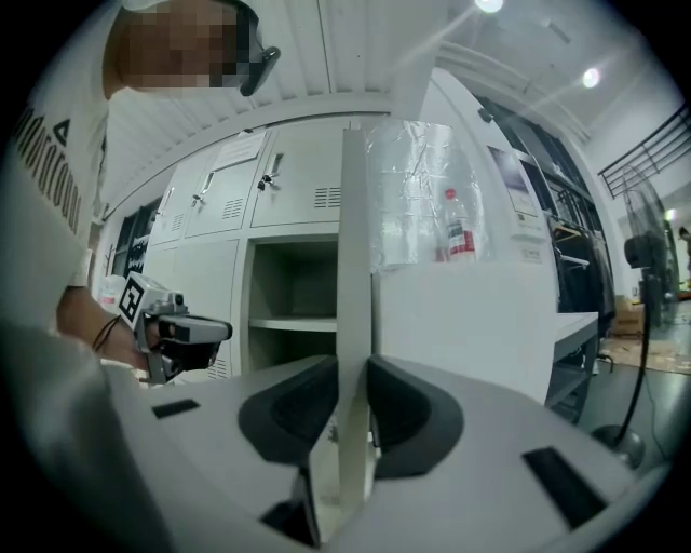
- How do the point at (218, 377) and the point at (308, 308) compare, which is closer to the camera?
- the point at (218, 377)
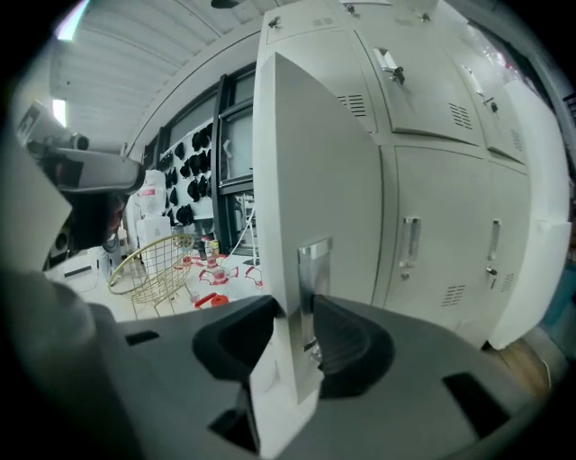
- How do the point at (227, 291) and the point at (252, 190) compare, which is closer to the camera?
- the point at (227, 291)
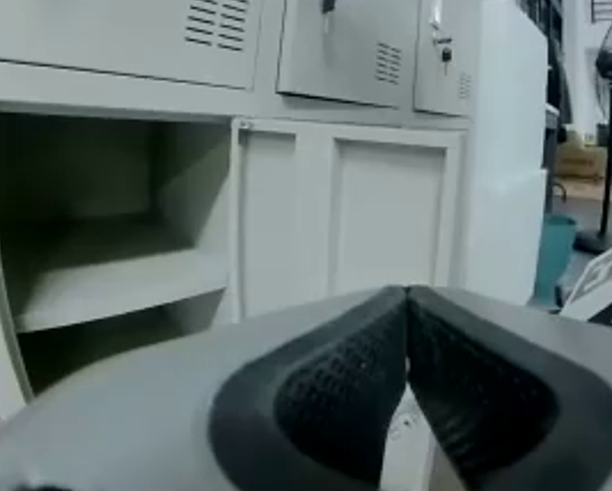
- How do the point at (253, 28) and the point at (606, 3) compare, which is closer to the camera?
- the point at (253, 28)
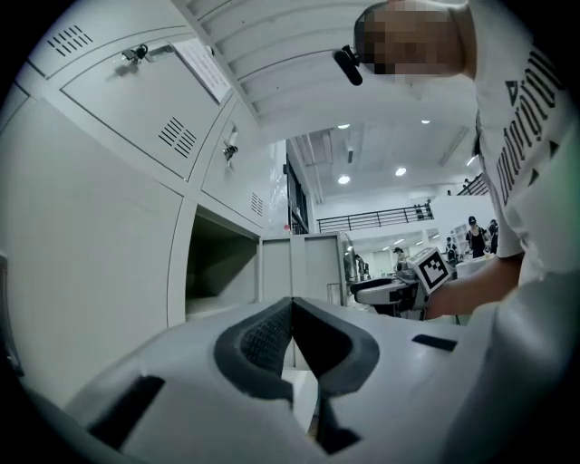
- How do the point at (255, 231) and the point at (339, 183) compare, which is closer to the camera?
- the point at (255, 231)
